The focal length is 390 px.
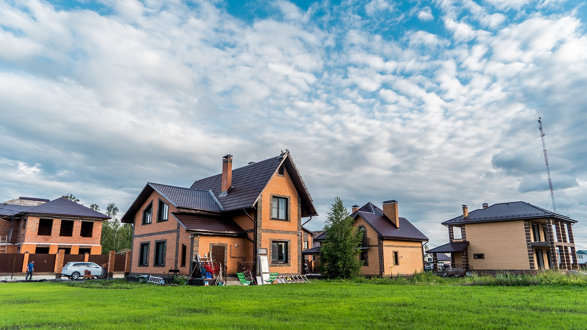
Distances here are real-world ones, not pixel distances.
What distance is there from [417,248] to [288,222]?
16.3 metres

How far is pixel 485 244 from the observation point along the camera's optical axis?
34812 millimetres

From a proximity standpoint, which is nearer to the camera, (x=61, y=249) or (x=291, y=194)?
(x=291, y=194)

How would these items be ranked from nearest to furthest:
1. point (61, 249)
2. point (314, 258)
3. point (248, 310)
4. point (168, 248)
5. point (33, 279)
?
point (248, 310) < point (168, 248) < point (33, 279) < point (61, 249) < point (314, 258)

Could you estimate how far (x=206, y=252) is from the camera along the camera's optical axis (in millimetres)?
20719

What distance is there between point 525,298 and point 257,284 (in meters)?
12.2

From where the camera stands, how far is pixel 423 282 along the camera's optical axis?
23250 millimetres

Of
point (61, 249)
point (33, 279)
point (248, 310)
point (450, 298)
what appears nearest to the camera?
point (248, 310)

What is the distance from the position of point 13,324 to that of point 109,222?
54.4 metres

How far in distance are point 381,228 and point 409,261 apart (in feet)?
14.4

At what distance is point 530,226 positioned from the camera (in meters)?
32.6

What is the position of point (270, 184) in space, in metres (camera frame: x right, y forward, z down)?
(-1.36, 23.53, 1.16)

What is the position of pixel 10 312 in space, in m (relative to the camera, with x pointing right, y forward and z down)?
(-6.68, 9.17, 3.47)

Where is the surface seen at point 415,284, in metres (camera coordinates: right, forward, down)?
(6.80, 21.70, 6.64)

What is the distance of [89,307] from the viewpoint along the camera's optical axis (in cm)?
1017

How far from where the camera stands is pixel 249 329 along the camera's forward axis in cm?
715

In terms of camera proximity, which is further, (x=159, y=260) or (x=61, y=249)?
(x=61, y=249)

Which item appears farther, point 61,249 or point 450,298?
point 61,249

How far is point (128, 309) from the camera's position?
9789 millimetres

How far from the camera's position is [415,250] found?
34688mm

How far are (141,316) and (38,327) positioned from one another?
6.29ft

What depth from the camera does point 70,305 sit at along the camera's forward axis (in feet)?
34.2

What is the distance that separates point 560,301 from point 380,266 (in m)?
20.1
